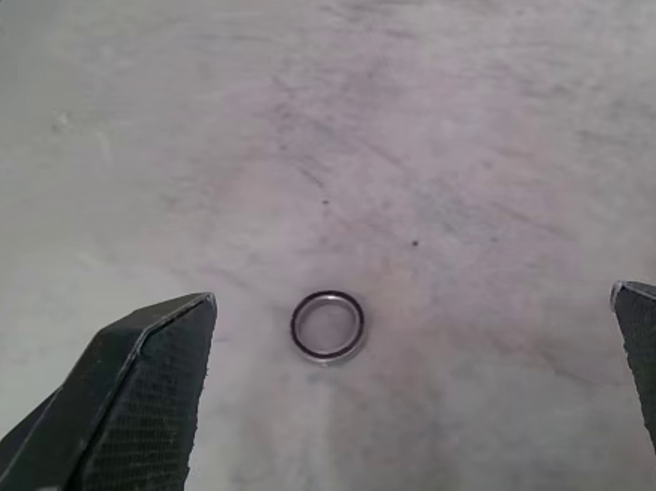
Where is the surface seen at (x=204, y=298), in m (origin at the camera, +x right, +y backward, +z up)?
(-0.021, -0.102, -0.009)

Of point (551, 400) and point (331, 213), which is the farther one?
point (331, 213)

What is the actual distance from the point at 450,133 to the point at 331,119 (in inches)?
1.57

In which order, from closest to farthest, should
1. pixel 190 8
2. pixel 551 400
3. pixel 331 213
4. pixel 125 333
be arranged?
pixel 125 333, pixel 551 400, pixel 331 213, pixel 190 8

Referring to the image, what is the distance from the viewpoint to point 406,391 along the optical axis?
147 millimetres

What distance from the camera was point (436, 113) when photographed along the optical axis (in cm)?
19.6

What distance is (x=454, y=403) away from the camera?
0.144 m

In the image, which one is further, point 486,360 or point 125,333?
point 486,360

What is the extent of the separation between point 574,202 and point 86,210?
14.9 centimetres

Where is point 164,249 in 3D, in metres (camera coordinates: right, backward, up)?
(-0.049, -0.181, -0.001)

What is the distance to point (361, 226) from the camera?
0.582 ft

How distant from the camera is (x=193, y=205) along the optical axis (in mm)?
189

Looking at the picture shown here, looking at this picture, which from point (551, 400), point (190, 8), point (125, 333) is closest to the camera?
point (125, 333)

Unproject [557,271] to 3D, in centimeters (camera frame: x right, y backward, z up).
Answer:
(6.3, -15.9, -0.7)

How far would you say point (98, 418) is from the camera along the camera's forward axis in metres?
0.063

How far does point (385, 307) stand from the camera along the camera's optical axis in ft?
0.529

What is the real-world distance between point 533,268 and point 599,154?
0.048 metres

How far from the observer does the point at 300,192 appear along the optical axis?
18.7cm

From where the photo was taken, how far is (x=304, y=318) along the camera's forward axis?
0.532 feet

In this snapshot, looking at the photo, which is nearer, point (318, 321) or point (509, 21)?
point (318, 321)

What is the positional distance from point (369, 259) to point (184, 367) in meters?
0.090

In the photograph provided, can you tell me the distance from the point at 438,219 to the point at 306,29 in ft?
0.314

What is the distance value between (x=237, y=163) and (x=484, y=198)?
80mm
